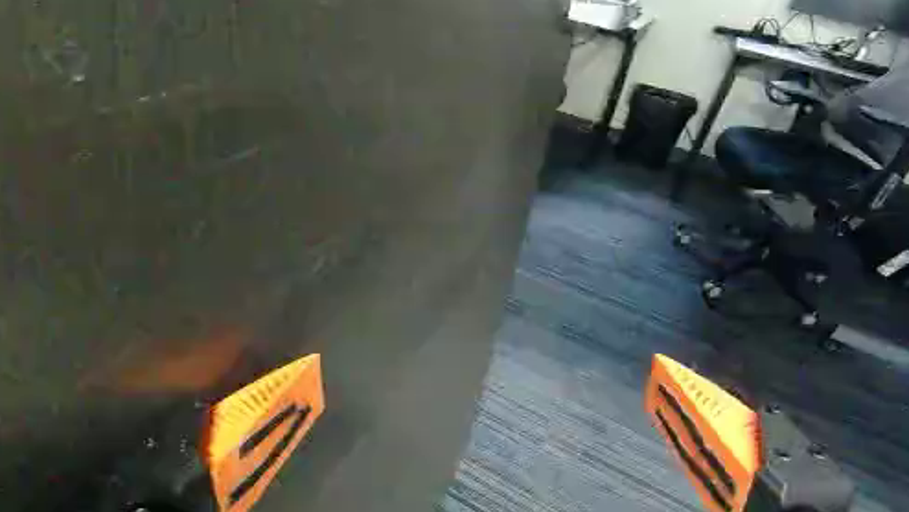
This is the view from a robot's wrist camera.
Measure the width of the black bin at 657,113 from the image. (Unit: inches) Roughly 12.4 in.
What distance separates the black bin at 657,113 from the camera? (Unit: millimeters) Estimated at 2474 mm.
